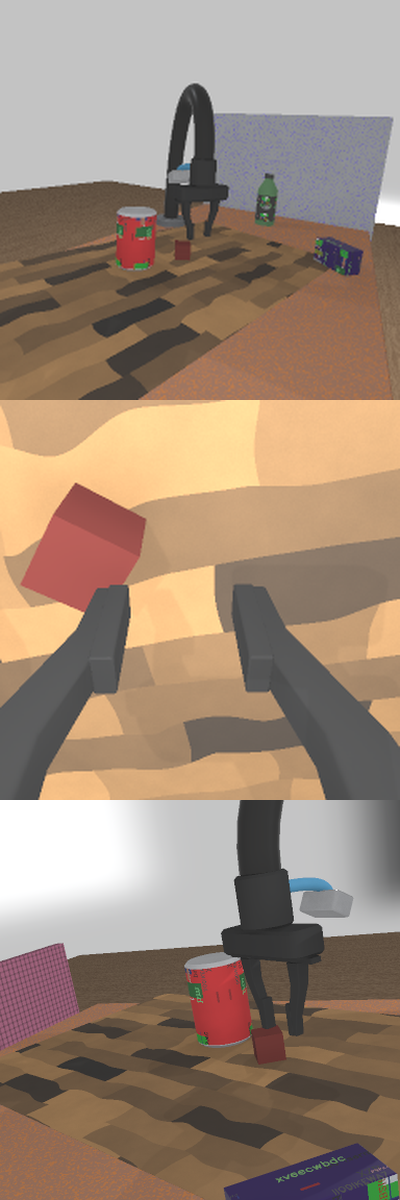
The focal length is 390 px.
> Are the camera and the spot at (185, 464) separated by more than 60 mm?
Yes.
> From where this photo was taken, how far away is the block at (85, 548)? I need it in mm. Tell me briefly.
131 mm, roughly.
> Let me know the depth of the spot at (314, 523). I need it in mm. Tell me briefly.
166 mm, roughly.
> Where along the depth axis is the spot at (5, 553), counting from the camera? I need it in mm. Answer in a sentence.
The camera is 167 mm from the spot at (5, 553).
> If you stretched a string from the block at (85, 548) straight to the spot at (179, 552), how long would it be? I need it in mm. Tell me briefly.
Straight line: 50 mm.
